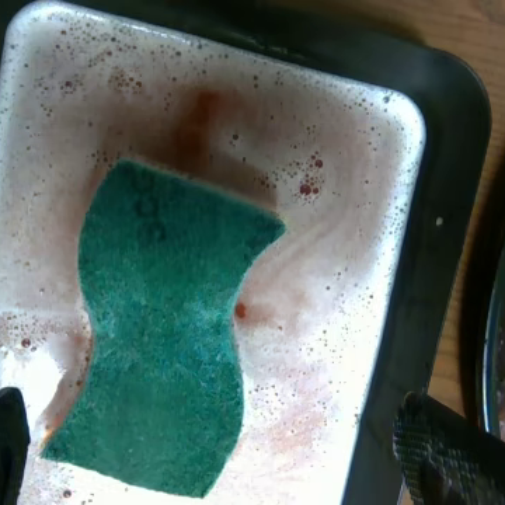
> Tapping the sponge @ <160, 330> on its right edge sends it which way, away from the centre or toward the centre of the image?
away from the centre
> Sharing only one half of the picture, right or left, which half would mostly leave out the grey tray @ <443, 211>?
left
